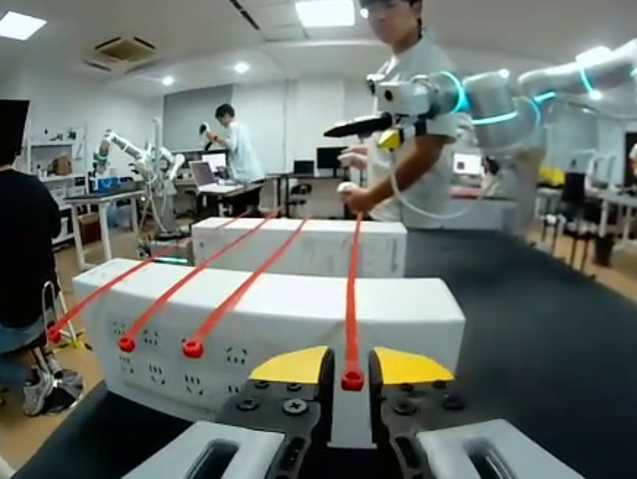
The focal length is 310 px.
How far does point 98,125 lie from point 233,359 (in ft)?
18.307

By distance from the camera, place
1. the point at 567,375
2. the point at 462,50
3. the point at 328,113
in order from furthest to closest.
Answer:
the point at 328,113 → the point at 462,50 → the point at 567,375

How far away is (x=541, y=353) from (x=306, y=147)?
523.3 cm

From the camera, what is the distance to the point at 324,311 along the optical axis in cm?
16.5

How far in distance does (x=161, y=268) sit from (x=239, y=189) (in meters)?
2.315

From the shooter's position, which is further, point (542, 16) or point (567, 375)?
point (542, 16)

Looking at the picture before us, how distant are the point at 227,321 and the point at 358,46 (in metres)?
4.184

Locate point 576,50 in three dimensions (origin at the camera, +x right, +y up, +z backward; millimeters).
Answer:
(3259, 2406, -2373)

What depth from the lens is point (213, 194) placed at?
2299 mm

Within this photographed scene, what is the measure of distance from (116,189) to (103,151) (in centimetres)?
51.9

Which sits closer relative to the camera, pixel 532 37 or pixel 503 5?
pixel 503 5

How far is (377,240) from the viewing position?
0.364 metres

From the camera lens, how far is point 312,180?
4731 mm

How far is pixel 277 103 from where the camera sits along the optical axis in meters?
5.092

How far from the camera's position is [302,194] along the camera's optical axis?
431.5cm

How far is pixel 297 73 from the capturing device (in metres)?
4.695

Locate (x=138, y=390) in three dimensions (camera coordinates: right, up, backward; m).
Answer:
(-0.151, -0.125, -0.202)

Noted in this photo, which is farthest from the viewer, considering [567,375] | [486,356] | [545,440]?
[486,356]

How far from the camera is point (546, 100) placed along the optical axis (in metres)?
0.591

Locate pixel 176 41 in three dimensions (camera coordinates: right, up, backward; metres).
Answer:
(-1.932, 2.469, -3.108)

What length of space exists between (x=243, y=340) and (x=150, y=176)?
2848 millimetres

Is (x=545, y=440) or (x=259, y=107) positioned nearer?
(x=545, y=440)

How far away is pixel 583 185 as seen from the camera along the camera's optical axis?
191.3 centimetres
